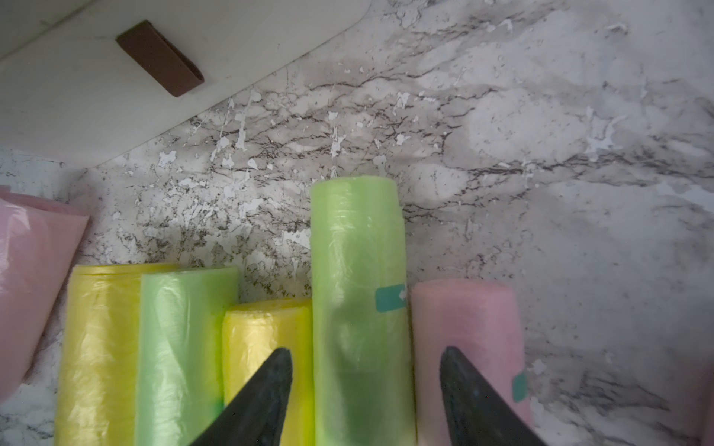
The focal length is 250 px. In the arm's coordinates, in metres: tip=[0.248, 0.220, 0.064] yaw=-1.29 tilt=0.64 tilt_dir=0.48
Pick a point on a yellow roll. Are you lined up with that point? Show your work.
Yellow roll: at (266, 332)
Where the gripper would land if lowered straight down: (365, 350)
Error right in the image ≈ -0.049 m
Error up in the image ≈ 0.004 m
Image right, in the arm's axes = (cos(yaw), sin(yaw)) = (cos(-1.29), sin(-1.29)) = (0.277, -0.961)
Image up, in the arm's axes = (-sin(yaw), cos(yaw)) = (0.961, 0.277)
Move = error right × image right + error up × image up = -0.049 × (0.277, -0.961) + 0.004 × (0.961, 0.277) = (-0.010, 0.048) m
New position = tip + move = (0.248, 0.220) + (-0.010, 0.048) = (0.238, 0.268) m
Distance to move = √((-0.010)² + 0.048²) = 0.049 m
Lined up (within 0.02 m)? 0.049 ≥ 0.02, so no
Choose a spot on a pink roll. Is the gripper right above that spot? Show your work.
Pink roll: at (468, 320)
Where the gripper would land if lowered straight down: (365, 350)
Error right in the image ≈ 0.044 m
Error up in the image ≈ 0.012 m
Image right, in the arm's axes = (cos(yaw), sin(yaw)) = (cos(-1.29), sin(-1.29)) = (0.277, -0.961)
Image up, in the arm's axes = (-sin(yaw), cos(yaw)) = (0.961, 0.277)
Move = error right × image right + error up × image up = 0.044 × (0.277, -0.961) + 0.012 × (0.961, 0.277) = (0.024, -0.039) m
New position = tip + move = (0.248, 0.220) + (0.024, -0.039) = (0.272, 0.181) m
Distance to move = √(0.024² + (-0.039)²) = 0.046 m
Lined up (within 0.02 m)? 0.046 ≥ 0.02, so no
